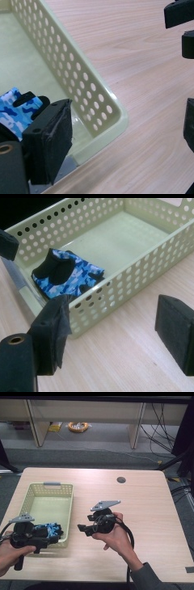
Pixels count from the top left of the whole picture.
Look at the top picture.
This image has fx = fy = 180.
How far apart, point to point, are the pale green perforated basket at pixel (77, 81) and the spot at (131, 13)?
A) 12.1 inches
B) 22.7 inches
A
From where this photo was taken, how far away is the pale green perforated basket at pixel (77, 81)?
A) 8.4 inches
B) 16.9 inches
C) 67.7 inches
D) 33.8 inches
A
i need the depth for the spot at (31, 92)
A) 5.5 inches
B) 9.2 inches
B
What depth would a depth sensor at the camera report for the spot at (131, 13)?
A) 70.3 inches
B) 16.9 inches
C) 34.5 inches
B
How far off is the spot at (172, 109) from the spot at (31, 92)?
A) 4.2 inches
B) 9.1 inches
B
